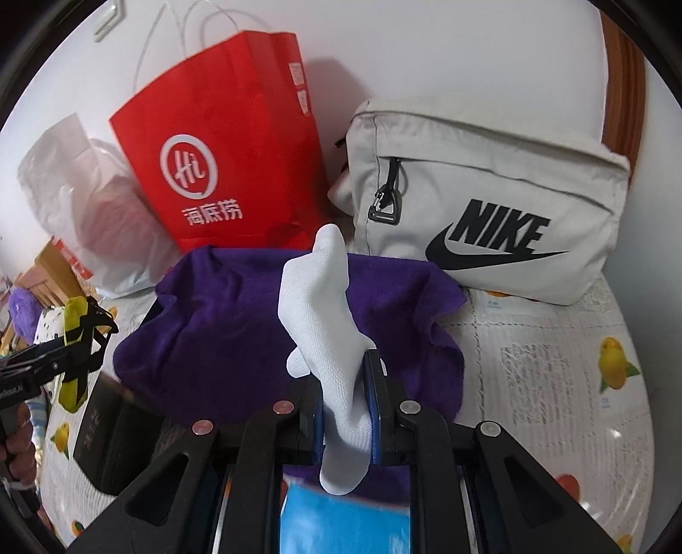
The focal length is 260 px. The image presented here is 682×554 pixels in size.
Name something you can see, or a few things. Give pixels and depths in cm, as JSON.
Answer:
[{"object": "purple cloth", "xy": [222, 324], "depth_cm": 27.5}, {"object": "fruit-print bedcover", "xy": [554, 341], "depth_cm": 20.2}]

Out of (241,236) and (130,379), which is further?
(241,236)

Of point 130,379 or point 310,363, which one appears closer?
point 310,363

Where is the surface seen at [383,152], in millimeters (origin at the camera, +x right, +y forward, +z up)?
(36, 225, 132)

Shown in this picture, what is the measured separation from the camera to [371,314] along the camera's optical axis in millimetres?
252

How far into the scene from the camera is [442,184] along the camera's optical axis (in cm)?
20.7

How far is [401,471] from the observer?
0.139 meters

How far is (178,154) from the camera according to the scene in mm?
215

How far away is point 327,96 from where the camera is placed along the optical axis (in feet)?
0.903

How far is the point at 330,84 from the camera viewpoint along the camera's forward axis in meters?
0.262

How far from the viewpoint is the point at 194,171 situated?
0.762 ft

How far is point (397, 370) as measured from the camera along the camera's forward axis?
0.209 metres

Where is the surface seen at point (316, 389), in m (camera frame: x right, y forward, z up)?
(-0.011, 0.088, -0.035)

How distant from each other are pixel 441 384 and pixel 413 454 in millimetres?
125

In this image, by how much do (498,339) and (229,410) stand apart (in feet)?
0.861

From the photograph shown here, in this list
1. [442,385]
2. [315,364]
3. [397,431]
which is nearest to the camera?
[397,431]

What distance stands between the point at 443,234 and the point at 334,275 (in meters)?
0.146

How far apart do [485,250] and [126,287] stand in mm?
498
